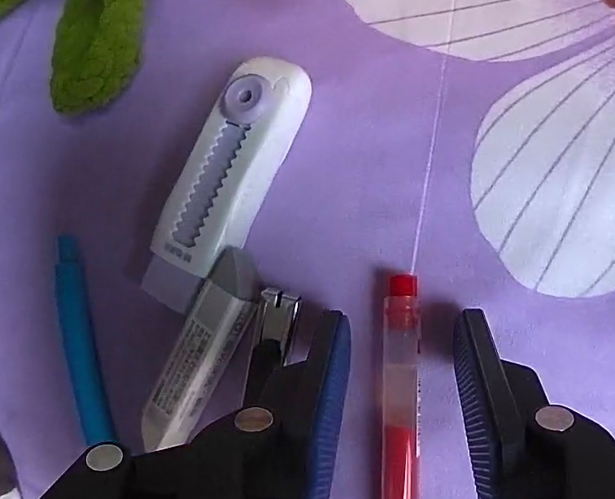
Prompt: Which is at a greater distance from the camera, the point at (111, 310) or the point at (515, 288)?
Response: The point at (111, 310)

Prompt: Which is at a greater distance from the camera, the point at (89, 183) or the point at (596, 340)?
Response: The point at (89, 183)

Prompt: Which is at a greater distance from the camera, the point at (45, 143) or the point at (495, 81)?
Response: The point at (45, 143)

Prompt: Let me know the depth of the point at (479, 52). Answer in meters.
Response: 0.136 m

